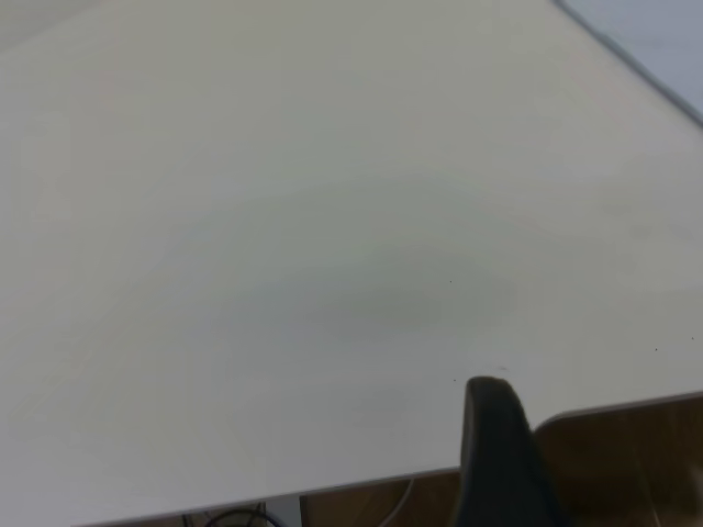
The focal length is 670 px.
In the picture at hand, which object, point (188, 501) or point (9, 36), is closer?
point (188, 501)

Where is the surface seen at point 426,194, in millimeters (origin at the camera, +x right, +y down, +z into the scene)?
(53, -61, 530)

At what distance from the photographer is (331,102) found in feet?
1.879

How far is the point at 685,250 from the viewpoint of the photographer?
49.6 cm

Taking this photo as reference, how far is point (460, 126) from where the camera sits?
0.554 m

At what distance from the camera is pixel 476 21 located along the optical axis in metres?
0.599

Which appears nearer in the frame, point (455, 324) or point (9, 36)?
point (455, 324)

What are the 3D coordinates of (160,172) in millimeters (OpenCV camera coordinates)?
(-163, -81, 555)

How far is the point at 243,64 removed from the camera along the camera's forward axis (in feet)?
1.953

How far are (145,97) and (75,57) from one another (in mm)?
85

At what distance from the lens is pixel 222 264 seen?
51.9 centimetres

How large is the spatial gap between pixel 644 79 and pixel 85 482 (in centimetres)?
52.8

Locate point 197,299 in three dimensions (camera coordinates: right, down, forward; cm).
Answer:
(-12.2, 2.1, 50.9)

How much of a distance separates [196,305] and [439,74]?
0.926 ft

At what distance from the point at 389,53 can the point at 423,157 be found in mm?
112

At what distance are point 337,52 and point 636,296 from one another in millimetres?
322

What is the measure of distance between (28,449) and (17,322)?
0.321ft

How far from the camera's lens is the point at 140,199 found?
54.6 cm

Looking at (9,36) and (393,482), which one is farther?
(9,36)

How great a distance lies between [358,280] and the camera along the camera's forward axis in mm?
505

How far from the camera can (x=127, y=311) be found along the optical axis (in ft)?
1.671
